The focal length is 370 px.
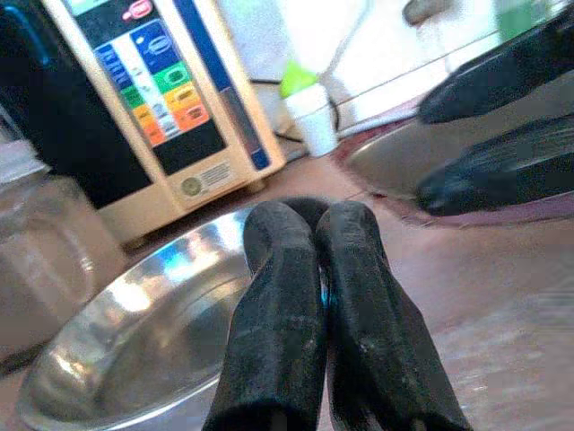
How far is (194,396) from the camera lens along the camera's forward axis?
0.111m

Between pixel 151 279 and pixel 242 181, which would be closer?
pixel 151 279

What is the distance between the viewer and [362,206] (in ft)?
0.325

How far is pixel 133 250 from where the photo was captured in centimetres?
38.4

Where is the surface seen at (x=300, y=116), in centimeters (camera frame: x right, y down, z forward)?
(1.4, -11.5, 41.7)

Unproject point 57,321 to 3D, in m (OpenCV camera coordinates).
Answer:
(-0.161, 0.074, 0.251)

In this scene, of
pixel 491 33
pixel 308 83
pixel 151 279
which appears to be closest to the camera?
pixel 151 279

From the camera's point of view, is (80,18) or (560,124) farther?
(80,18)

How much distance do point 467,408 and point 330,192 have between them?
0.721ft

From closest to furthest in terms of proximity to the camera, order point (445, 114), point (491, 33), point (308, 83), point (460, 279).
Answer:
point (460, 279) → point (445, 114) → point (308, 83) → point (491, 33)

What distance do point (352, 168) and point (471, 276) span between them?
0.274 metres

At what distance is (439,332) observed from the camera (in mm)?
137

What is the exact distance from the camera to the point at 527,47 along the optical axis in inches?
6.60

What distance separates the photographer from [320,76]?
50.2 centimetres

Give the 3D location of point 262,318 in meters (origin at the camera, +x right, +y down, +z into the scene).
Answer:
(-0.004, 0.017, 0.060)

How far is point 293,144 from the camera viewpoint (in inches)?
20.00

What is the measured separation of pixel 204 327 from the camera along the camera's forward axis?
21.4 centimetres

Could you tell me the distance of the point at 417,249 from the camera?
0.620 ft

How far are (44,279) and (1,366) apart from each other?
0.252 ft

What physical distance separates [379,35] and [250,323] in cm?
53.4

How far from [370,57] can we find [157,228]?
37.0 cm

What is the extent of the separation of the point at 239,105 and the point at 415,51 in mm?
306

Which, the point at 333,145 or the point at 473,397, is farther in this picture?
the point at 333,145
